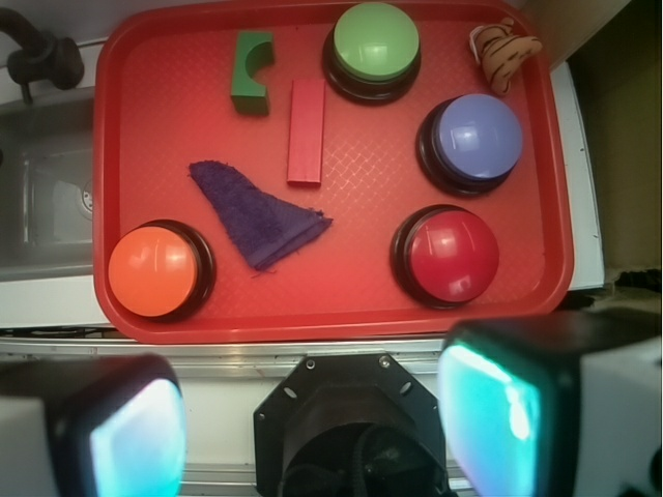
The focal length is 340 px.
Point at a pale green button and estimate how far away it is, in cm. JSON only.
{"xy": [375, 42], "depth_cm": 27.1}
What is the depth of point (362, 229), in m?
0.293
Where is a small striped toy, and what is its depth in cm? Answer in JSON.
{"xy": [501, 51], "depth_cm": 26.9}
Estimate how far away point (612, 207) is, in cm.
29.5
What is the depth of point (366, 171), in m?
0.296
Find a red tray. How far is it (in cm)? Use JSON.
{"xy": [358, 264], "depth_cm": 29.1}
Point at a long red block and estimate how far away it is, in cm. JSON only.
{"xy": [306, 134], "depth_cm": 28.5}
